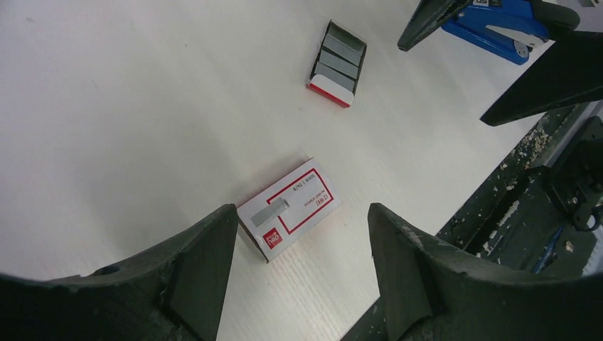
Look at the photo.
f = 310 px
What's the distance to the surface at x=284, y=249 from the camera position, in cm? 19.3 centimeters
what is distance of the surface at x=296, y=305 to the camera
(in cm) 19.9 centimeters
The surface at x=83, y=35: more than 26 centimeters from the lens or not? nope
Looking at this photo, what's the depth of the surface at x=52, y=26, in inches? 7.0 inches
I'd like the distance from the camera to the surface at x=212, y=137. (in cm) 20.3 centimeters
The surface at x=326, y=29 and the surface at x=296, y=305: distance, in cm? 22.4 centimeters
